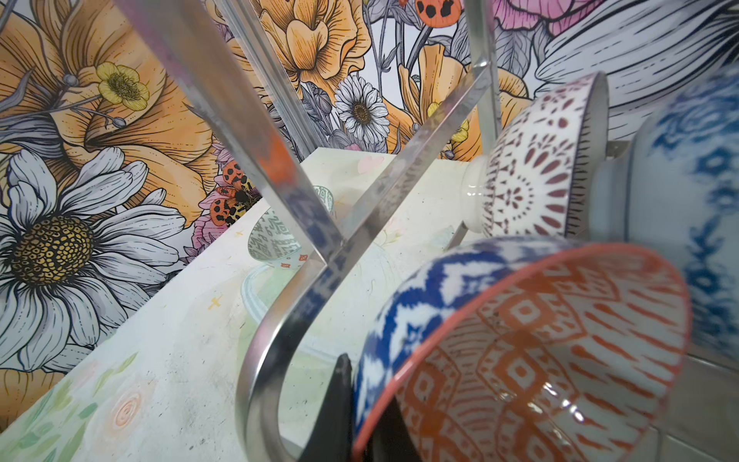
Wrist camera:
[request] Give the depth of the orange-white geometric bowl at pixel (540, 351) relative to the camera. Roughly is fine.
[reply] Roughly 12 centimetres.
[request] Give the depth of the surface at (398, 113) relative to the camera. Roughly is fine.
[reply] Roughly 41 centimetres.
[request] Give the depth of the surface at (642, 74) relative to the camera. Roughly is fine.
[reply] Roughly 21 centimetres.
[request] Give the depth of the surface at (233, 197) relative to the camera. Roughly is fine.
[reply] Roughly 55 centimetres.
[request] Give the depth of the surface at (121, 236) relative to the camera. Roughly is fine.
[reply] Roughly 44 centimetres.
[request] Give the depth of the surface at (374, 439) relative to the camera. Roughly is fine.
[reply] Roughly 6 centimetres.
